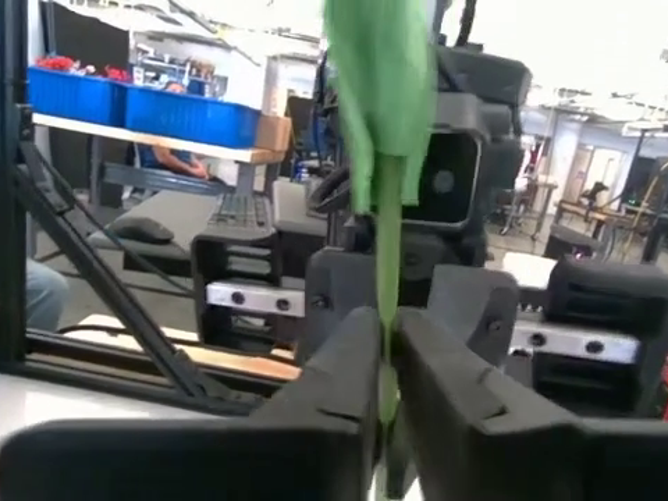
Q: In this image, which is closer: the green leaf at pixel (379, 96) or the spot at pixel (71, 64)? Use a full sentence.
A: The nearer to the camera, of the green leaf at pixel (379, 96) and the spot at pixel (71, 64), is the green leaf at pixel (379, 96).
Q: Let me know how far beyond the spot at pixel (622, 400) the spot at pixel (174, 234) sits along the viewing direction. Use a full sentence.
A: Along the viewing axis, the spot at pixel (174, 234) lies beyond the spot at pixel (622, 400) by 0.72 m.
Q: Tell me the distance between the green leaf at pixel (379, 96) and the spot at pixel (171, 141). Use a full sentence.
A: As the crow flies, the green leaf at pixel (379, 96) to the spot at pixel (171, 141) is 2.13 m.
Q: From the camera, how far is the spot at pixel (117, 131)? Use a full sentence.
A: The spot at pixel (117, 131) lies at roughly 2.07 m from the camera.
Q: the spot at pixel (621, 379) vs the spot at pixel (171, 141), which is further away
Use a full sentence.
A: Comparing the spot at pixel (171, 141) and the spot at pixel (621, 379), the more distant object is the spot at pixel (171, 141).
Q: What's the distance to the spot at pixel (223, 64) from the camera position? Use a full sentence.
A: The spot at pixel (223, 64) lies at roughly 4.07 m from the camera.
